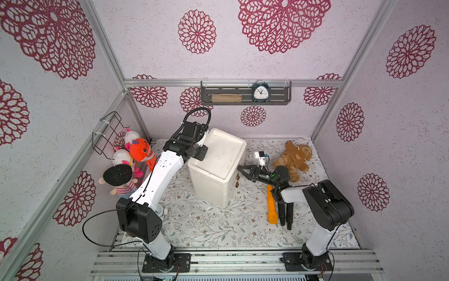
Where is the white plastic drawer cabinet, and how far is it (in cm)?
(215, 179), 73.7 cm
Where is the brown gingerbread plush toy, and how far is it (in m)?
(294, 158), 1.024 m
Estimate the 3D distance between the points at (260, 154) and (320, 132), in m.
0.642
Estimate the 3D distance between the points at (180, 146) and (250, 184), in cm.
57.6
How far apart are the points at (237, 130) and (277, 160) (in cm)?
39.3
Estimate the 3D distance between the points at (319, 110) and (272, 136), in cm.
34.0
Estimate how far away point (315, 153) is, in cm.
116.2
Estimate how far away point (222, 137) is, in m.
0.910
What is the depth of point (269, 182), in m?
0.784
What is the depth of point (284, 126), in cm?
122.6
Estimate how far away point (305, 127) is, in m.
1.221
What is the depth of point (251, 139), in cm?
124.3
